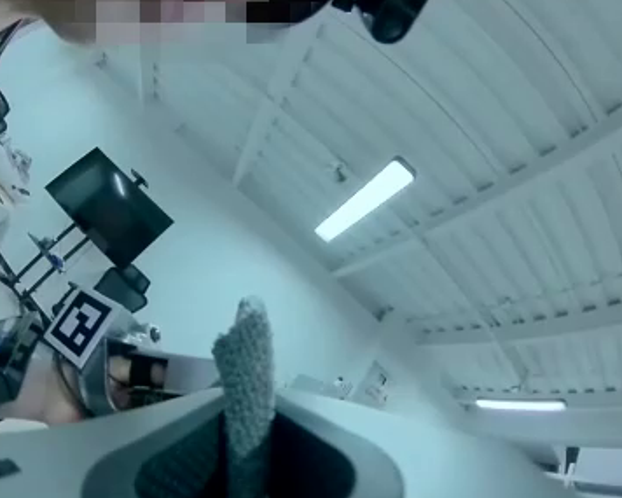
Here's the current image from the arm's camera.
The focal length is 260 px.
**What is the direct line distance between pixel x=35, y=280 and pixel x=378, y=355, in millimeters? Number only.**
3860

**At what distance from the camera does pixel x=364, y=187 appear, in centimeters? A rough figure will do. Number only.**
186

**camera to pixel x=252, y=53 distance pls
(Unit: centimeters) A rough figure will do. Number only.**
195

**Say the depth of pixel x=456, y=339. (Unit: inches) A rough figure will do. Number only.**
114

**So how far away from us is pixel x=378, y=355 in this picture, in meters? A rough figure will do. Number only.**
3.13

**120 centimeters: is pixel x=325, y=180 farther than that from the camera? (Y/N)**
Y

